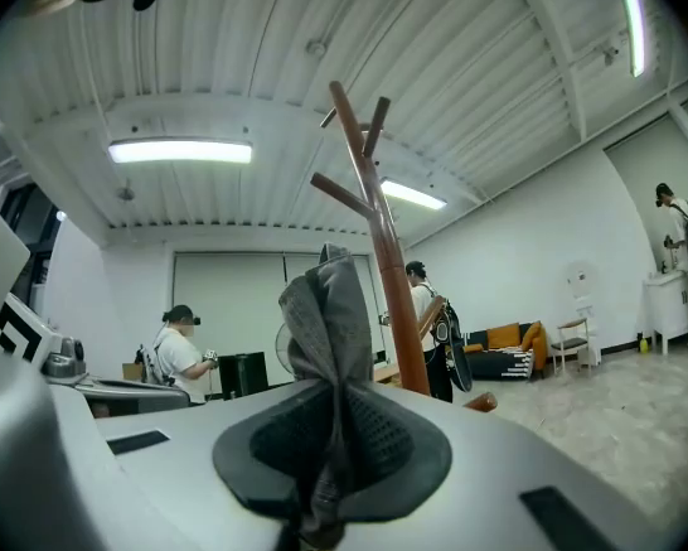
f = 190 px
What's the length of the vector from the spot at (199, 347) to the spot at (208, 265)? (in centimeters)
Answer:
Approximately 167.8 cm.
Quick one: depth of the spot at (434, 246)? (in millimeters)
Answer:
The depth is 4989 mm.
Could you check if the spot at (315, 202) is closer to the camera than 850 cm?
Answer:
Yes.
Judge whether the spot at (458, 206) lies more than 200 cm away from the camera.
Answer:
Yes.
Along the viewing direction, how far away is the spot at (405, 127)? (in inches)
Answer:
Looks like 83.8 in.
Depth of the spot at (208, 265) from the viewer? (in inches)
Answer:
It's 135.9 in away.
